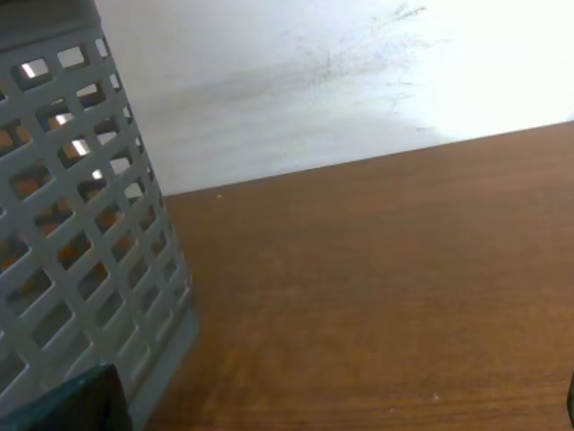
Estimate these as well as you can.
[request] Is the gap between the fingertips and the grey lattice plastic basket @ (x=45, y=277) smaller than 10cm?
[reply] no
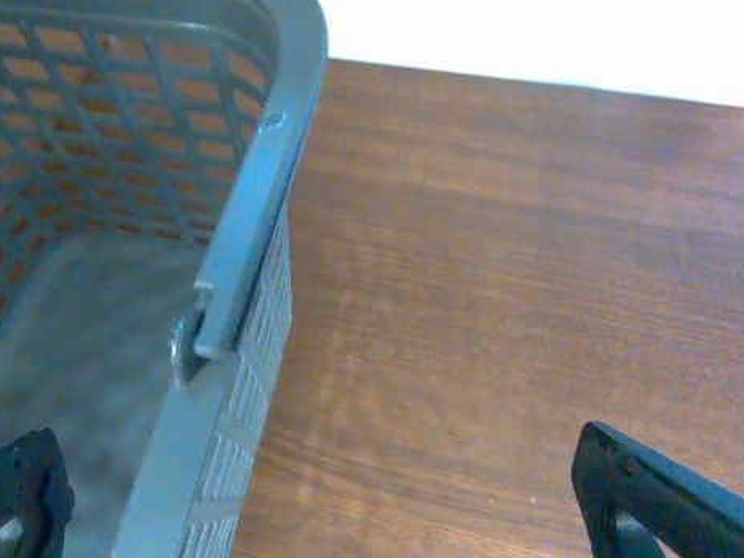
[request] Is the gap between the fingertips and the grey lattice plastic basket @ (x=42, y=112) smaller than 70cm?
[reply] yes
